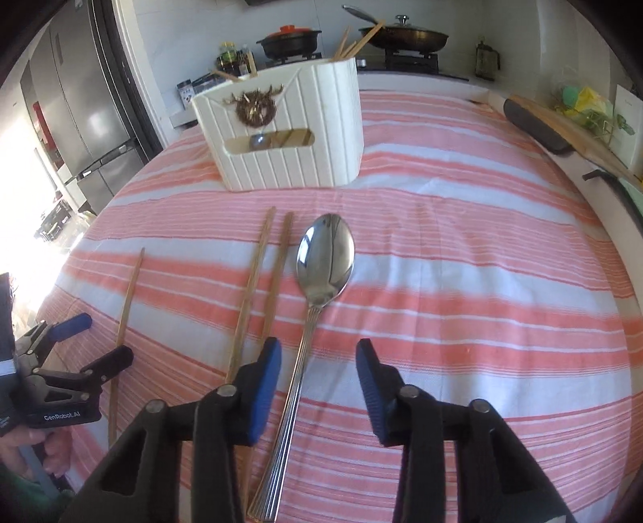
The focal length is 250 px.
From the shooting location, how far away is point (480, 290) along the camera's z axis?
0.14 meters

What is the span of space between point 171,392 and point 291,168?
0.713 feet

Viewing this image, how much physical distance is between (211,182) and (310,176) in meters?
0.15

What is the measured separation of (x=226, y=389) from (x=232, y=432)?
1.7 cm

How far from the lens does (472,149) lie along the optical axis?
0.838 feet

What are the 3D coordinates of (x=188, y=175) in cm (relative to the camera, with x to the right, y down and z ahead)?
(-20.1, -16.1, 32.5)

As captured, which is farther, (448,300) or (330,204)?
(330,204)

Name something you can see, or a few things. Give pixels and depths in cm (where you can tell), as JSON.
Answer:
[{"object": "fridge", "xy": [80, 101]}, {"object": "cutting board", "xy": [563, 125]}, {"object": "metal spoon", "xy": [322, 274], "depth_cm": 15.8}]

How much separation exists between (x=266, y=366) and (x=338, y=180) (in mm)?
191

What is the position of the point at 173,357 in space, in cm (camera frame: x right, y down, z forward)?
(-10.2, 5.6, 14.7)

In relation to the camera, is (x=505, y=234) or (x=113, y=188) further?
(x=113, y=188)

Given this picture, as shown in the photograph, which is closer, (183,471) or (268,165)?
(183,471)

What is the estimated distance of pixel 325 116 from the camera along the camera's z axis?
0.570 ft

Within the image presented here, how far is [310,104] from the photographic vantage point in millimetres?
166

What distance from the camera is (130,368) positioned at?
14.6cm

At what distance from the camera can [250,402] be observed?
0.241 ft

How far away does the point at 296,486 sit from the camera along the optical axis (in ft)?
0.30

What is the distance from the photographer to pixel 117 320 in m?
0.18
